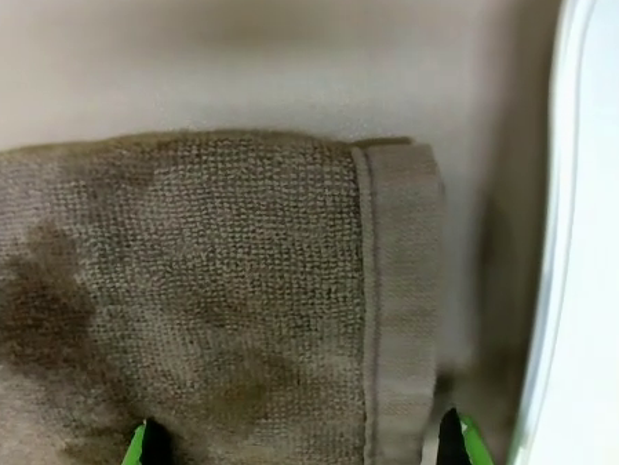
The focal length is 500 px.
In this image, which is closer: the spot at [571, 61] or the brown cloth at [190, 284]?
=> spot at [571, 61]
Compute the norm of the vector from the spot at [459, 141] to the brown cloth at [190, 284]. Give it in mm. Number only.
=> 77
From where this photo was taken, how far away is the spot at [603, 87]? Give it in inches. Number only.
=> 4.9
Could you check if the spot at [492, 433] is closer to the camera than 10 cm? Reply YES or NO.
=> NO
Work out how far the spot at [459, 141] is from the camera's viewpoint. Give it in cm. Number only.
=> 12.7
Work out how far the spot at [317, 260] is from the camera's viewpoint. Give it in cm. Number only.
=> 11.9
